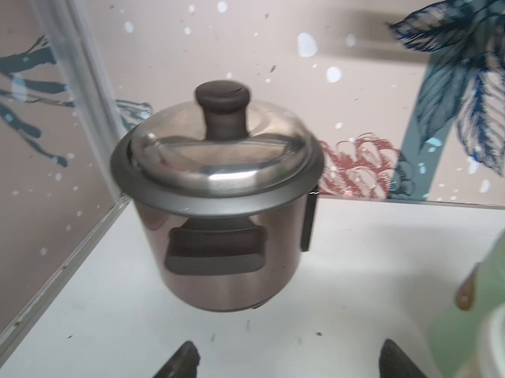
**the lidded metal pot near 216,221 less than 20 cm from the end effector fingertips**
Yes.

